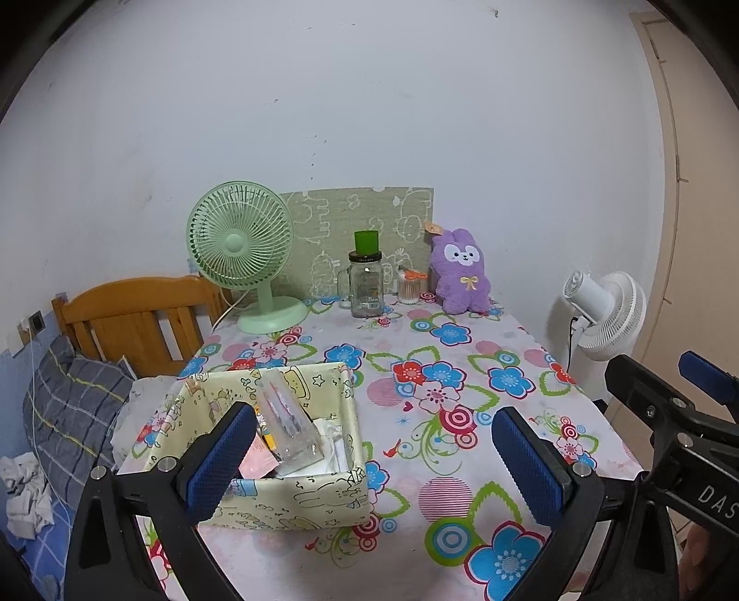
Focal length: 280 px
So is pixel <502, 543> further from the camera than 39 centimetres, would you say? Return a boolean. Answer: false
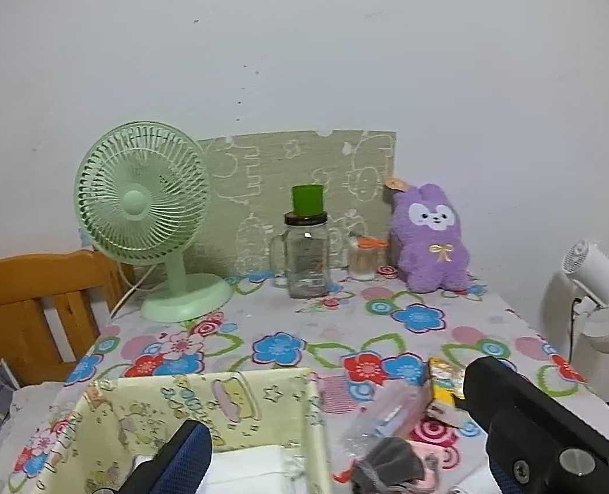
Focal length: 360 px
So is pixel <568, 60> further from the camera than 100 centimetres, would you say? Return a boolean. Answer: false
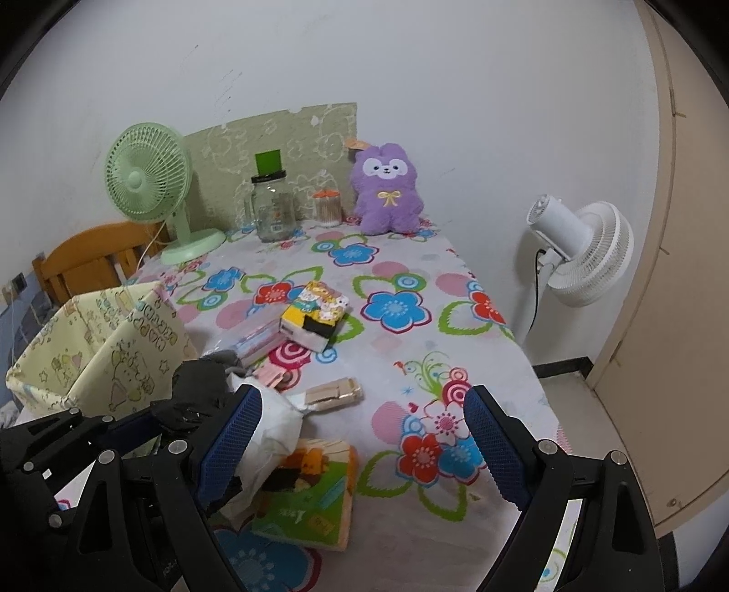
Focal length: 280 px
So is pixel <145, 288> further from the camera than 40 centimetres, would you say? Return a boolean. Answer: false
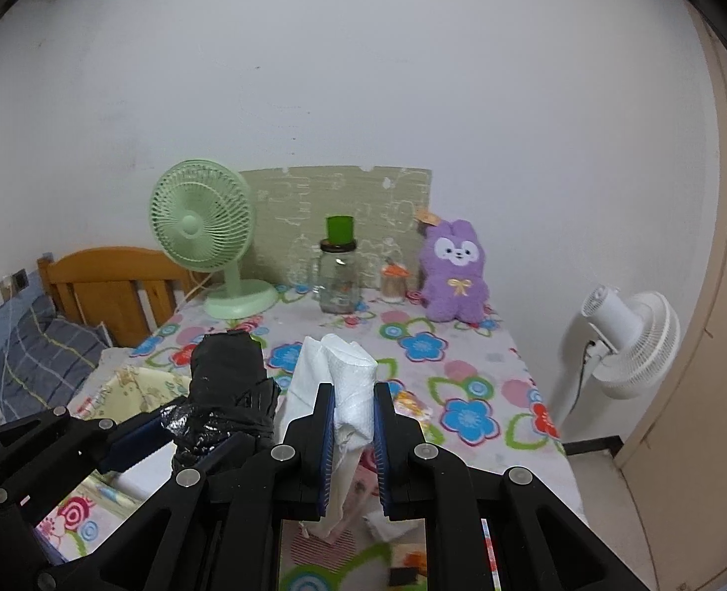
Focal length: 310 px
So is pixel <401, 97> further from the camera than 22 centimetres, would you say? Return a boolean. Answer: true
